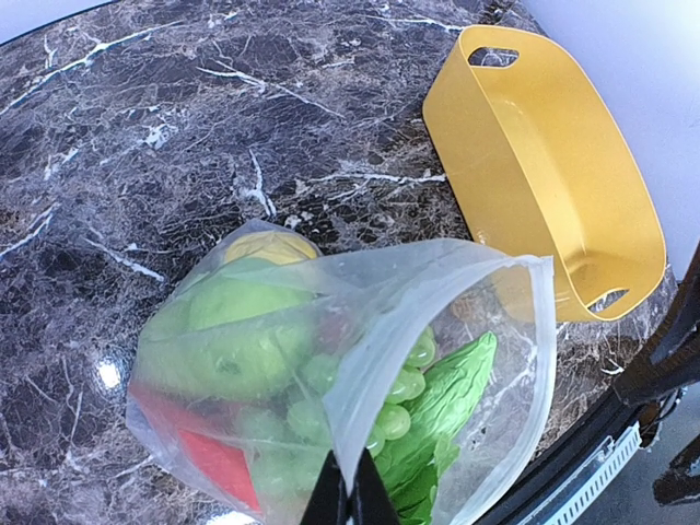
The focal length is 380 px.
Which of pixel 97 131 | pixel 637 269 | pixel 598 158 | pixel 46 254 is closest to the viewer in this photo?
pixel 46 254

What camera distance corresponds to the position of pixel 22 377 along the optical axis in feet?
0.762

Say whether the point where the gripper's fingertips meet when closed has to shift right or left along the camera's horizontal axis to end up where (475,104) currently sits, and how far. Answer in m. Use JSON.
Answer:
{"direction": "right", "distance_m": 0.114}

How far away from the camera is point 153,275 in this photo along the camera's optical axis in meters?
0.288

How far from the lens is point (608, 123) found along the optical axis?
34.2 cm

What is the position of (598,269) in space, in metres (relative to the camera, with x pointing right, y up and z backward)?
(0.313, -0.007, -0.381)

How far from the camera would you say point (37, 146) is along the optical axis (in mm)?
280

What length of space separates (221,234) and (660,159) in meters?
0.752

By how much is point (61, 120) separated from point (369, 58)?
1.167ft

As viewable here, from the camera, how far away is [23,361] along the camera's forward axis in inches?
9.30

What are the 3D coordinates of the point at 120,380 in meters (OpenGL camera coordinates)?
(-0.179, -0.094, -0.260)

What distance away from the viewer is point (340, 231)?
13.42 inches

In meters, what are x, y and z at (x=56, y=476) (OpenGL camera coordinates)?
(-0.243, -0.181, -0.220)

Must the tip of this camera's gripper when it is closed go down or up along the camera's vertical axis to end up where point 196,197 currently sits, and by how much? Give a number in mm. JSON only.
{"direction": "up", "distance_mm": 113}

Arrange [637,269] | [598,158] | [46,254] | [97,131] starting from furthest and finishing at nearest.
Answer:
1. [598,158]
2. [637,269]
3. [97,131]
4. [46,254]

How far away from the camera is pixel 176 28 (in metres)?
0.351

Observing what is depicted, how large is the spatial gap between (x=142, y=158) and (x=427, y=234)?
0.285 meters

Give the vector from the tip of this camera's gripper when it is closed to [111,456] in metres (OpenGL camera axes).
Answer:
(-0.191, -0.104, -0.148)

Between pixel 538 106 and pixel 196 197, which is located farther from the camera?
pixel 538 106

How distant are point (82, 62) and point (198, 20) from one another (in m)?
0.146

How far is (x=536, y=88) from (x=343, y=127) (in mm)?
265

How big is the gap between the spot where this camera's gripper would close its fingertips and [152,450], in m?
0.228

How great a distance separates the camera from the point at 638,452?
1.238ft

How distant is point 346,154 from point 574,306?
253mm

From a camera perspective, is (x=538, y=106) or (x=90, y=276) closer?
(x=90, y=276)

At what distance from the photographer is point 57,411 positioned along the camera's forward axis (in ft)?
0.774

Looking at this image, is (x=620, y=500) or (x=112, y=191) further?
(x=620, y=500)
